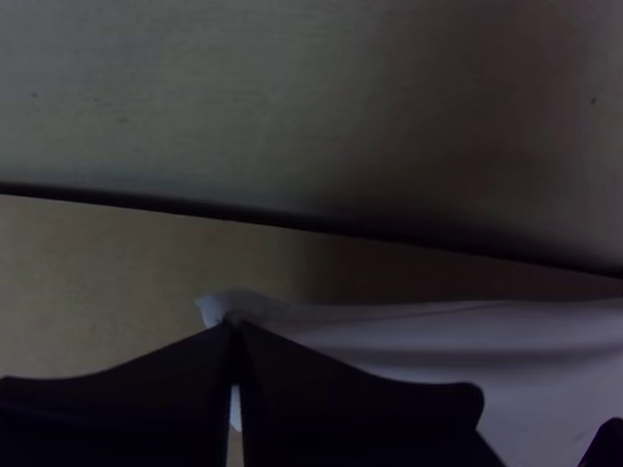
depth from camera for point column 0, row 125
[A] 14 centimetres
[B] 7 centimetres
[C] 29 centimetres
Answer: [A] 14 centimetres
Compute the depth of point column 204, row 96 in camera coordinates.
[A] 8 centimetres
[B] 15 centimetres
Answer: [B] 15 centimetres
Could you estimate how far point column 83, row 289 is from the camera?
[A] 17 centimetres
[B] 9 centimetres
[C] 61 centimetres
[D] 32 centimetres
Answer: [A] 17 centimetres
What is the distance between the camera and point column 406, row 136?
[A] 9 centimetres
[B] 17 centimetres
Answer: [B] 17 centimetres
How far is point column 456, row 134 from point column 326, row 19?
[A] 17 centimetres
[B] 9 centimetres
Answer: [B] 9 centimetres
